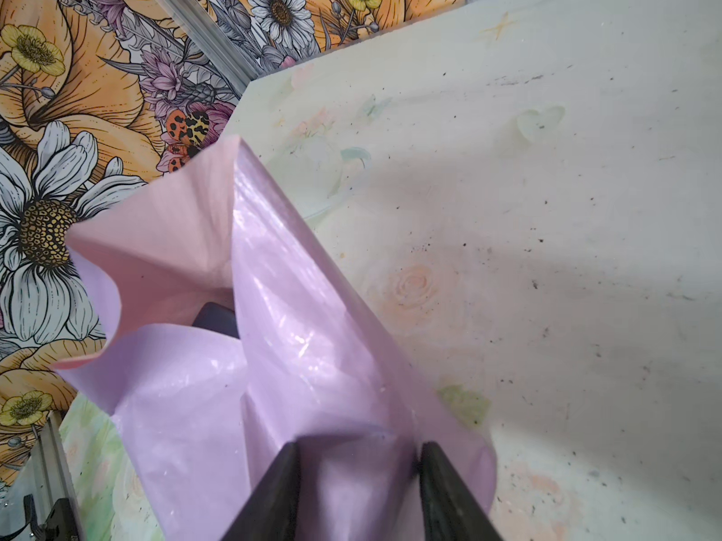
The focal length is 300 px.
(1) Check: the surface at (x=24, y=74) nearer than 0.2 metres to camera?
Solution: No.
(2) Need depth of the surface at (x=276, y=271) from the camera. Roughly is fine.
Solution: Approximately 0.09 metres.
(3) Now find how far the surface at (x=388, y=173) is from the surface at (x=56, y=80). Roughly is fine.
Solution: Approximately 0.57 metres.
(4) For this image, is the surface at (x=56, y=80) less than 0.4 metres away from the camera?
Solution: No.
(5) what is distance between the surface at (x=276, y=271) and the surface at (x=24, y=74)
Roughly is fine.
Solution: Approximately 0.67 metres.
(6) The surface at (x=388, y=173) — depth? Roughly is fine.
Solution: Approximately 0.32 metres.
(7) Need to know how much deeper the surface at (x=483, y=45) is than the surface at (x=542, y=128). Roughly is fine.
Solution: Approximately 0.07 metres.
